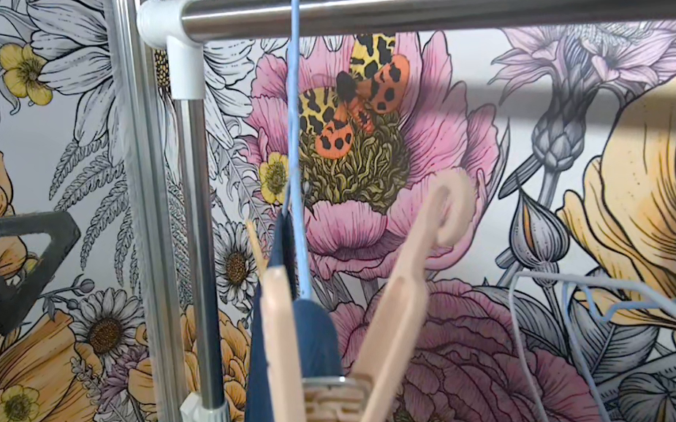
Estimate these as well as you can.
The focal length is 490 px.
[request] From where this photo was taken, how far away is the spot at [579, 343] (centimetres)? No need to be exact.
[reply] It's roughly 41cm from the lens.
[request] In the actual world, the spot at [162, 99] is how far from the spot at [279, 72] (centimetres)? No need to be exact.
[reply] The distance is about 23cm.
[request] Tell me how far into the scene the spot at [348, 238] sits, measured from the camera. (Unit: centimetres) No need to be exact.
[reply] I'd say 54cm.
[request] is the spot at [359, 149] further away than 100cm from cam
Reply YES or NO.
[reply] NO
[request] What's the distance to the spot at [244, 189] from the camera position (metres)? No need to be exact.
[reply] Close to 0.64m.
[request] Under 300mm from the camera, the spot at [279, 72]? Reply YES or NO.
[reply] NO
